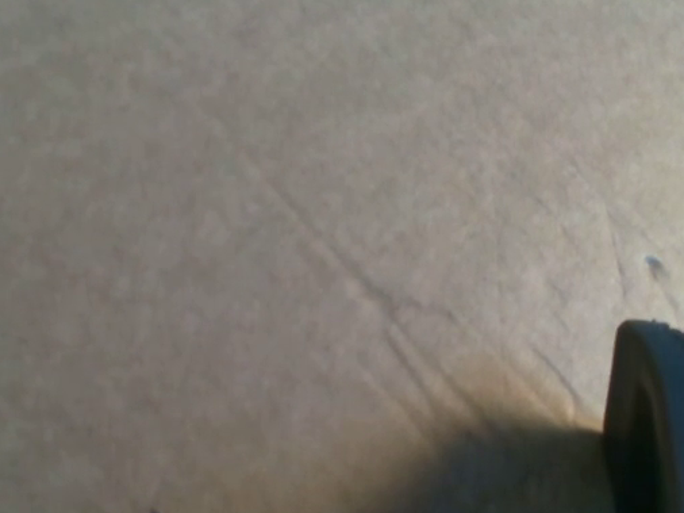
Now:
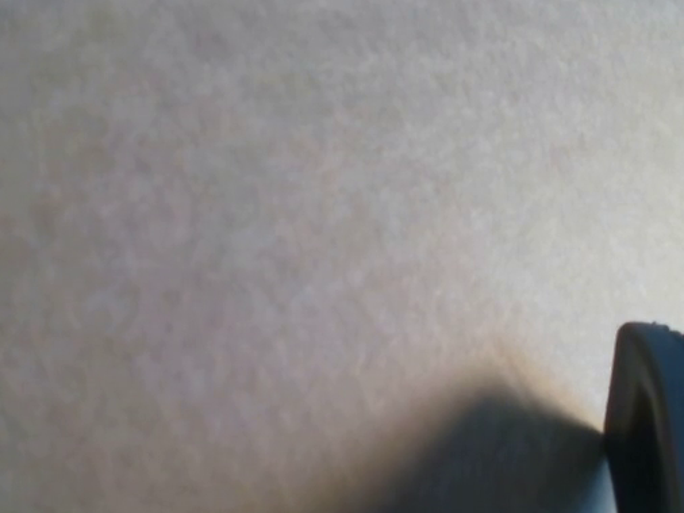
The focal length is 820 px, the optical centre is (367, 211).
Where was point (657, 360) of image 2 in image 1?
on the gripper
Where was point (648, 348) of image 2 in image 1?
on the gripper
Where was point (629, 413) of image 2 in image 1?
on the gripper
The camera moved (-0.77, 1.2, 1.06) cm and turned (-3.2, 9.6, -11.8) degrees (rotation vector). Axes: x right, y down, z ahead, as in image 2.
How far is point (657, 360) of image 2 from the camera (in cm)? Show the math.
In image 1: it moves with the camera, so can't triangulate
Depth by eye ≈ 10.3 cm
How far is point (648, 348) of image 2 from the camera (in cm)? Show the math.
In image 1: it moves with the camera, so can't triangulate
Depth by eye ≈ 10.7 cm
